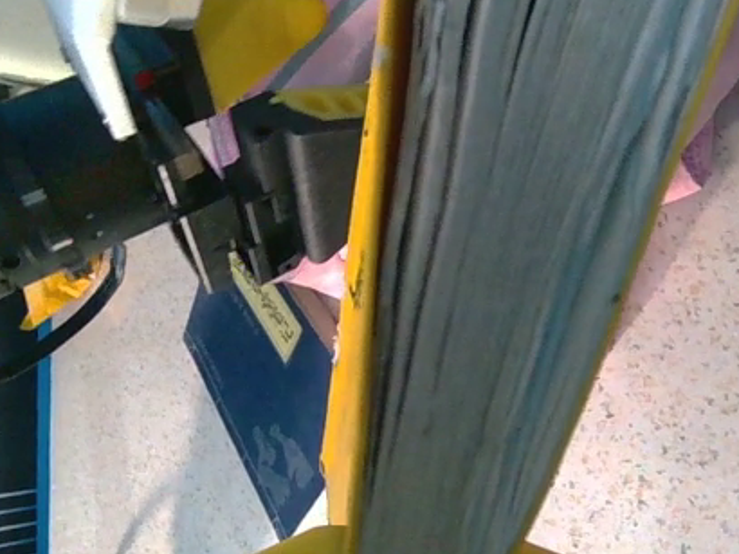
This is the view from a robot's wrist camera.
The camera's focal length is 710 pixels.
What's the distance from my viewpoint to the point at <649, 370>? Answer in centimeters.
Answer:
27.6
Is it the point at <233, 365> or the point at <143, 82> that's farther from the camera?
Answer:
point at <233, 365>
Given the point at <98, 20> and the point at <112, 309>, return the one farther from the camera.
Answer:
point at <112, 309>
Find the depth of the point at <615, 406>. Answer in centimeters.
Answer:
28.5
